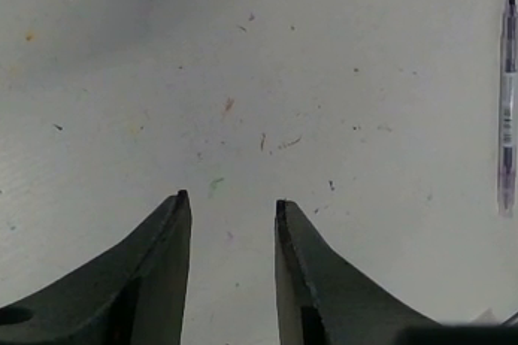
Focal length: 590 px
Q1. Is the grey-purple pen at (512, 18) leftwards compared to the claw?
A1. No

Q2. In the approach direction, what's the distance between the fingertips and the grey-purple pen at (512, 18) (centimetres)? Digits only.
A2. 19.5

